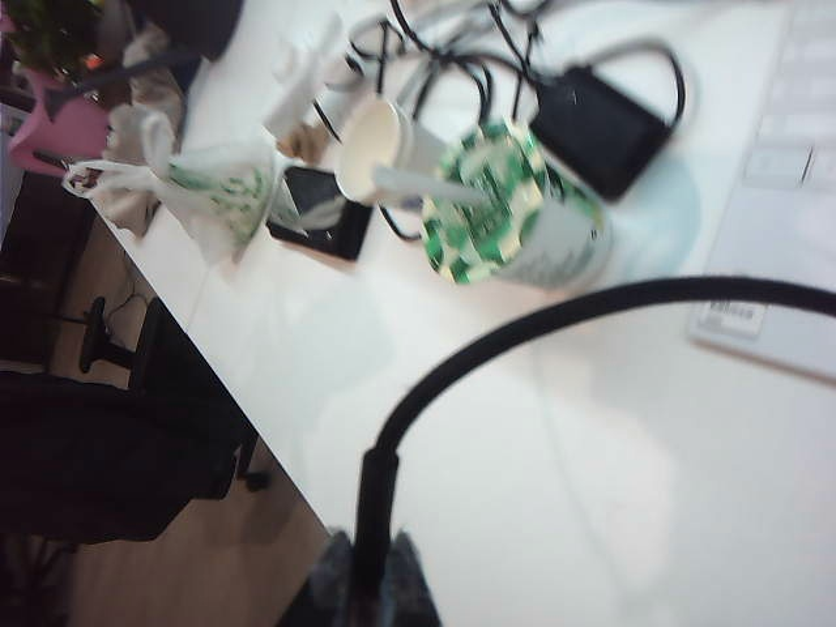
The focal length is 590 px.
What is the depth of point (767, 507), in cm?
28.3
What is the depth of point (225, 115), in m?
0.947
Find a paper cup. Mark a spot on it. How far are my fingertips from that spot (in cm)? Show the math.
Where the fingertips would meet: at (370, 542), depth ≈ 9.6 cm
Paper cup: at (544, 234), depth ≈ 31.0 cm
Ahead = object depth − fingertip depth = 31.0 − 9.6 = 21.4 cm
Right of the fingertips ≈ 7.1 cm
Down from the fingertips ≈ -7.7 cm
Straight-line distance = √(ahead² + right² + down²) = √(21.4² + 7.1² + (-7.7)²) = 23.8 cm
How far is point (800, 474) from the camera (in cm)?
27.5
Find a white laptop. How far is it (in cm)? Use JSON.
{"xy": [776, 234], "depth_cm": 29.4}
